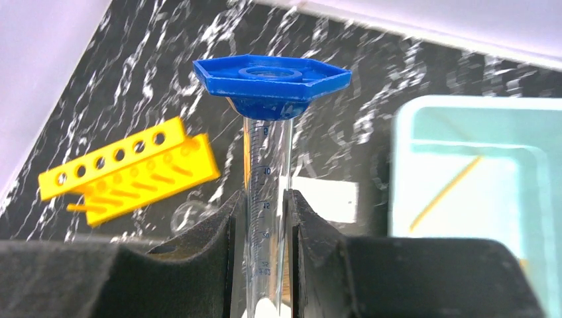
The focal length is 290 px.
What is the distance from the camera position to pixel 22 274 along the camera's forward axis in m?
0.031

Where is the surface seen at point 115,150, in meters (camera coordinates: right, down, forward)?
(-0.236, -0.017, 0.407)

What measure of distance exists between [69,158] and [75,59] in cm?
20.7

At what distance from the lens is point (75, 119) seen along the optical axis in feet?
1.767

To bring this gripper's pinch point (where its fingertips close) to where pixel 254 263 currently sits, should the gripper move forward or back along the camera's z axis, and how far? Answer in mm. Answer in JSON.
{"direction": "back", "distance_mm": 24}

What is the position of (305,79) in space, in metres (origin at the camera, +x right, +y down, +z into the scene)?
(0.009, -0.032, 0.110)

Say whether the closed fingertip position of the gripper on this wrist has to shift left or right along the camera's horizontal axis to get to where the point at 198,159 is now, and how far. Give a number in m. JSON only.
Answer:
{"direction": "left", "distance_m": 0.126}

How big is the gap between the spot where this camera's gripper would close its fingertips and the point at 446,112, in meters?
0.248

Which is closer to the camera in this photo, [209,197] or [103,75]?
[209,197]

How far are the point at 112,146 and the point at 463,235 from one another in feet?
1.656

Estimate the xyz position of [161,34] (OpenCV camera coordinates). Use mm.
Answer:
(-232, -245, 550)

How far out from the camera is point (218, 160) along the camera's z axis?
0.475 meters

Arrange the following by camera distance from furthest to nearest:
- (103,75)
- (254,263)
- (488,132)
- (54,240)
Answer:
(103,75), (54,240), (488,132), (254,263)

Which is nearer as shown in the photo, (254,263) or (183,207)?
(254,263)

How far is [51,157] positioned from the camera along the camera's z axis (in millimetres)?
529

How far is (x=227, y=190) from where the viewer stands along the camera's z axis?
461 mm

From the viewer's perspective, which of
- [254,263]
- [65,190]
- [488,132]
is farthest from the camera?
[65,190]

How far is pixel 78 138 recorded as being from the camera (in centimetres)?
52.9

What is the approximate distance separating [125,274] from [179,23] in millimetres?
613

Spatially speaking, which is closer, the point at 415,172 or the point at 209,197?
the point at 415,172

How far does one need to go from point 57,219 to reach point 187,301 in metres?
0.585

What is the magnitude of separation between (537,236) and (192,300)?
0.455 meters

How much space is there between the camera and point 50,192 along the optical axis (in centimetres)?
40.7

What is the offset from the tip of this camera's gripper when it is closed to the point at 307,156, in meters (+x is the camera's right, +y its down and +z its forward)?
(0.048, -0.026, 0.302)

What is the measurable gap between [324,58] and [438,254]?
492 millimetres

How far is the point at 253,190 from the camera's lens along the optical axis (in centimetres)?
12.7

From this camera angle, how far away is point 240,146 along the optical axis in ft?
1.550
